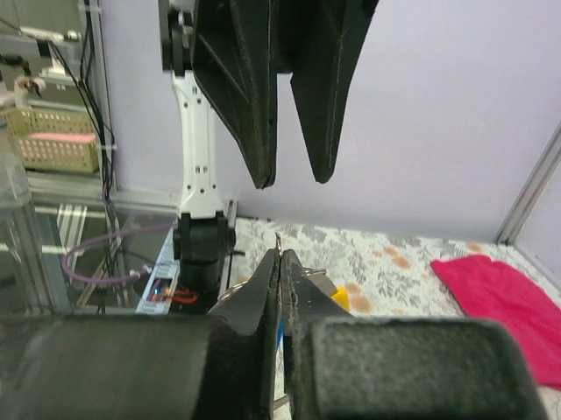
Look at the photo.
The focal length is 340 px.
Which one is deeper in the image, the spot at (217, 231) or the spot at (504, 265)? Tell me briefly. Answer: the spot at (504, 265)
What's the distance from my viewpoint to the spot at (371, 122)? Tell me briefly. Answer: I'd say 757 mm.
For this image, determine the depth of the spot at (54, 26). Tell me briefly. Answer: Roughly 1928 mm.
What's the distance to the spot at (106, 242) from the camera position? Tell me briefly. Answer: Somewhere near 645 mm.
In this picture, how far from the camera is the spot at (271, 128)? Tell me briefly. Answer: I'd say 145 mm.
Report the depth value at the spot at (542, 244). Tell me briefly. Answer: It's roughly 825 mm from the lens.
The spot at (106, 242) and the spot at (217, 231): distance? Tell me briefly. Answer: ~289 mm
